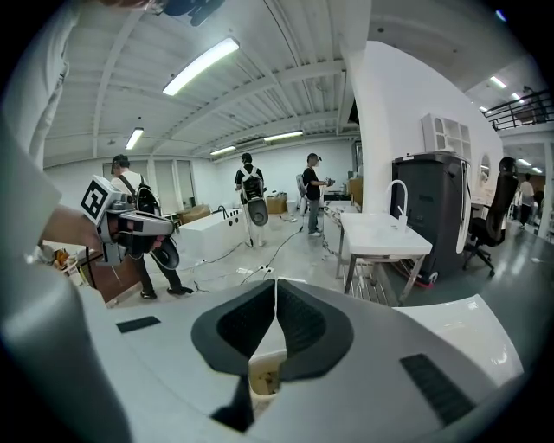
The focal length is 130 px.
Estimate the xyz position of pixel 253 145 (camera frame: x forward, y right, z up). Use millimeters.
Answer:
(4381, -834, 2588)

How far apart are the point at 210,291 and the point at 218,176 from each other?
5029 millimetres

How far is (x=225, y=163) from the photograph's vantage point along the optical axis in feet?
16.384

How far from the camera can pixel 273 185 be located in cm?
510.3

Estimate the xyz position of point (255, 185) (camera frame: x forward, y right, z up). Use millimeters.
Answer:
(2142, -341, 529)

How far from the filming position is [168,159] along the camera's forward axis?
12.680ft

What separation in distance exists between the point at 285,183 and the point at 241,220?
9.115 ft

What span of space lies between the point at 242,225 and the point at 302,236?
51.17 inches

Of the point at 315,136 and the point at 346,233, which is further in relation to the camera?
the point at 315,136

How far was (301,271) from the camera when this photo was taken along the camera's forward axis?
1.629 metres

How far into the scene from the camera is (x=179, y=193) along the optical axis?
447.2cm

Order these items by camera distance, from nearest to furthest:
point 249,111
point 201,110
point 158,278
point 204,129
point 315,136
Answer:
point 158,278
point 201,110
point 249,111
point 204,129
point 315,136

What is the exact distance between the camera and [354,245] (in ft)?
2.022

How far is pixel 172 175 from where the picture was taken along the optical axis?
4.262 metres

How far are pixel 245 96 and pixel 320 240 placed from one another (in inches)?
115.70

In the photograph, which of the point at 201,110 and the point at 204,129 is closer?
the point at 201,110

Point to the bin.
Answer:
(262, 377)

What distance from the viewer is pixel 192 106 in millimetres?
1892
